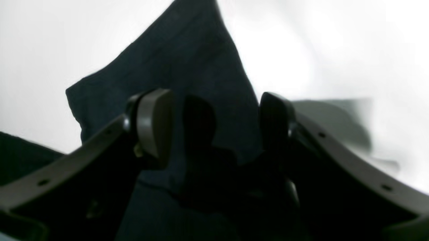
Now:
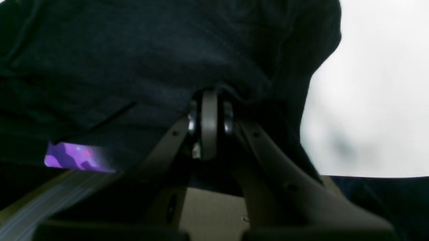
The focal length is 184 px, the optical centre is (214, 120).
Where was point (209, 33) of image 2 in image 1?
out of view
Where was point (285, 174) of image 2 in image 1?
on the gripper
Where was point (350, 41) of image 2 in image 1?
out of view
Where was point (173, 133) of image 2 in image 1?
on the gripper
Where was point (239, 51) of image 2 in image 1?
out of view
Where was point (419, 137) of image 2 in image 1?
out of view
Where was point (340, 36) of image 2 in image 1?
out of view
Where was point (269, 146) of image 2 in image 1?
on the gripper
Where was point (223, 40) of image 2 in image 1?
out of view
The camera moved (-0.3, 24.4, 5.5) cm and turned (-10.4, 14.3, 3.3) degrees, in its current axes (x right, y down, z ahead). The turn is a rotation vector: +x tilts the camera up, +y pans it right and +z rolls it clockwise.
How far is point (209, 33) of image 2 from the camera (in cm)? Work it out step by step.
In image 1: out of view, so can't triangulate
Depth ≈ 12.5 cm
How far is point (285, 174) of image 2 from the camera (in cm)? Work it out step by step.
In image 1: it moves with the camera, so can't triangulate
Depth ≈ 6.3 cm
